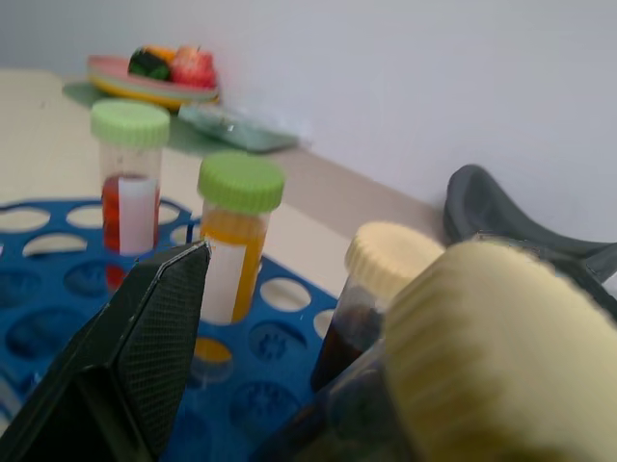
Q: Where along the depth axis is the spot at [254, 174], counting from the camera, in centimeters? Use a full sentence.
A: The spot at [254, 174] lies at roughly 15.5 centimetres from the camera.
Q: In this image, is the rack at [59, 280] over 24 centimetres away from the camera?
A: Nope
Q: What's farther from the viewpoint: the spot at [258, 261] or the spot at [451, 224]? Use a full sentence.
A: Between the spot at [451, 224] and the spot at [258, 261], the one that lies farther from the camera is the spot at [451, 224].
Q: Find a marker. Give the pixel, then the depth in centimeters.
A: I don't see a marker.
